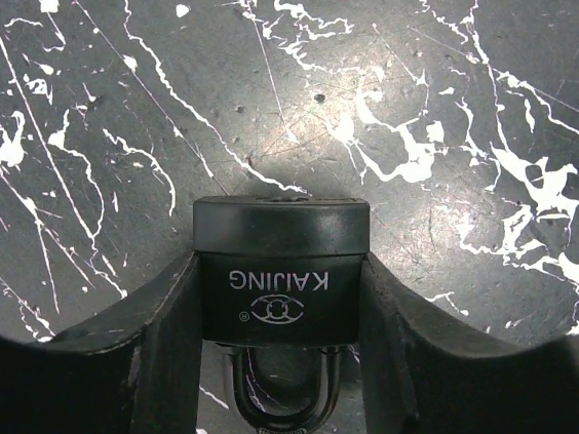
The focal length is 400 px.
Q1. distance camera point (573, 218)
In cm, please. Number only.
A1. 15.2

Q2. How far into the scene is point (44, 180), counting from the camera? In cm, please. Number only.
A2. 14.9

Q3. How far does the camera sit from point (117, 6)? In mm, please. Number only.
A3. 144

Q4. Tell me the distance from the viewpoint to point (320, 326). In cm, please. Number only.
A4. 12.7

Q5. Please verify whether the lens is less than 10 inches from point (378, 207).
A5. Yes

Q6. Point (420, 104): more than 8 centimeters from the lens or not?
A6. Yes

